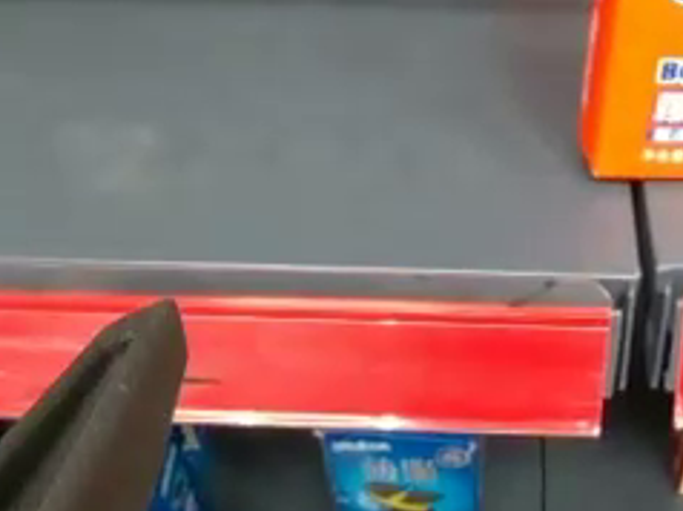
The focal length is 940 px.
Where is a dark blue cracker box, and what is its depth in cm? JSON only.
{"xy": [406, 475], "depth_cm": 58.4}
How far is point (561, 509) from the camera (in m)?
0.674
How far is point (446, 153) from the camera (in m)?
0.296
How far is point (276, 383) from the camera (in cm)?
27.1
